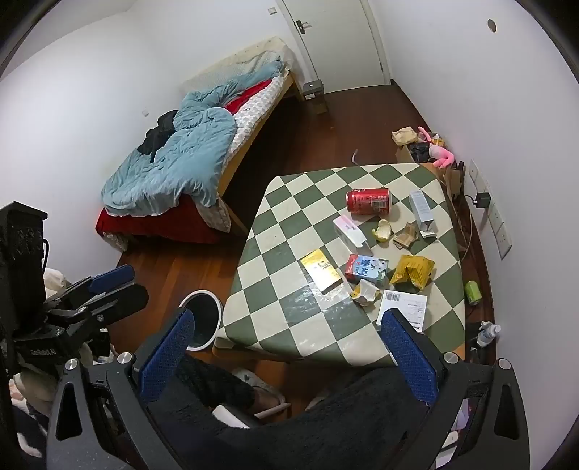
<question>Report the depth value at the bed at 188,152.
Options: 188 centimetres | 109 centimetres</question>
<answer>109 centimetres</answer>
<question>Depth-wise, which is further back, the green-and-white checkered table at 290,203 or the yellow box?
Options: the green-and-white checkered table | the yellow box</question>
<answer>the green-and-white checkered table</answer>
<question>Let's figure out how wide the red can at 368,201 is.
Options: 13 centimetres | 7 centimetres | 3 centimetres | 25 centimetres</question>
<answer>7 centimetres</answer>
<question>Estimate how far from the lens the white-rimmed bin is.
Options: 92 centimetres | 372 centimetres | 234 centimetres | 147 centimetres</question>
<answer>92 centimetres</answer>
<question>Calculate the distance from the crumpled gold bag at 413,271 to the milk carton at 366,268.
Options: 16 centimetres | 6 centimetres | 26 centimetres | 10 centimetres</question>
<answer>10 centimetres</answer>
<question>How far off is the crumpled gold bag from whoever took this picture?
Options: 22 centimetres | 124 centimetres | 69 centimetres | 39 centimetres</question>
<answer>39 centimetres</answer>
